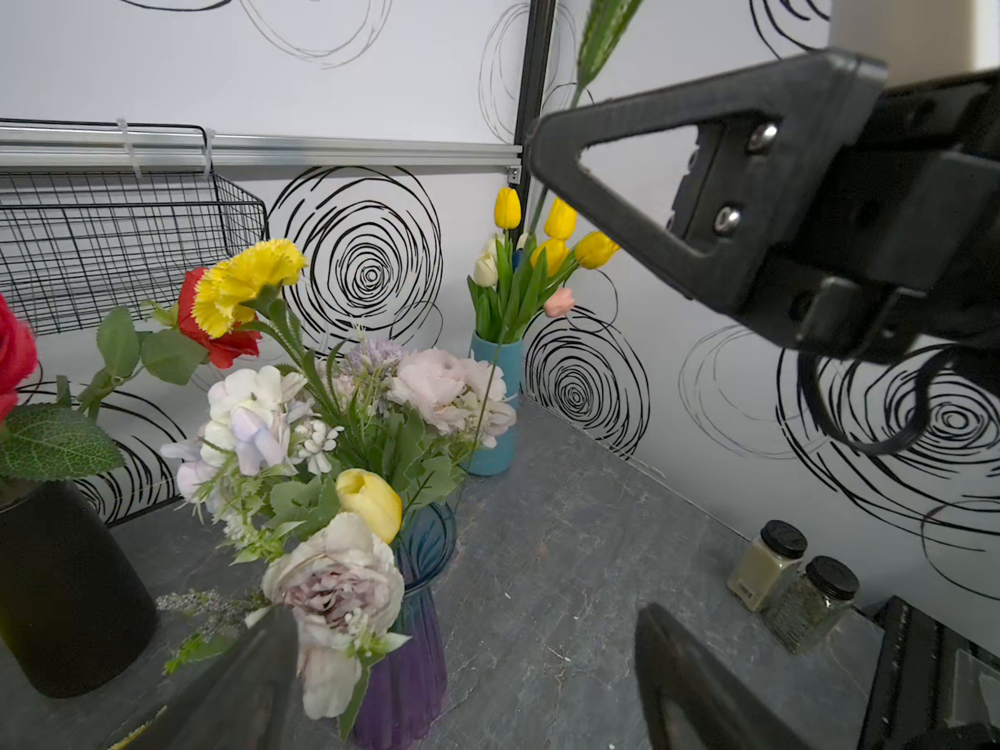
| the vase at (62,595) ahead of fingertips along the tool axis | 0.171 meters |
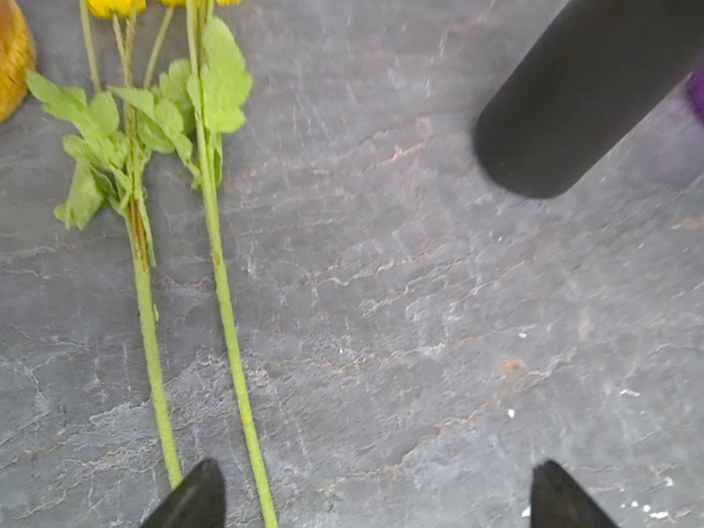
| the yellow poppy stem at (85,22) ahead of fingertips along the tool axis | 0.281 meters |
